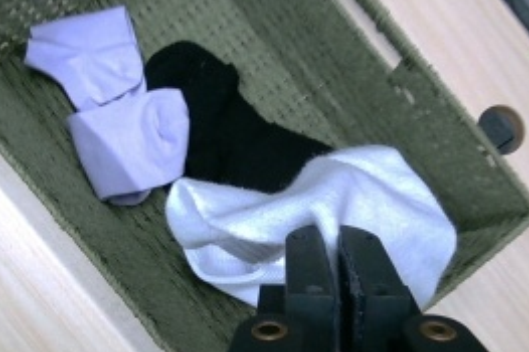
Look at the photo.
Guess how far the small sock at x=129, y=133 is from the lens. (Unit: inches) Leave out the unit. 14.9
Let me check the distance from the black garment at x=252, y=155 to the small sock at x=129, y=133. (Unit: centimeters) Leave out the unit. 10.8
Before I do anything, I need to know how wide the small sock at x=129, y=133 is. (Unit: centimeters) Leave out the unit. 9.4
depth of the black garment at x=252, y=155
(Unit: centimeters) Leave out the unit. 39.0
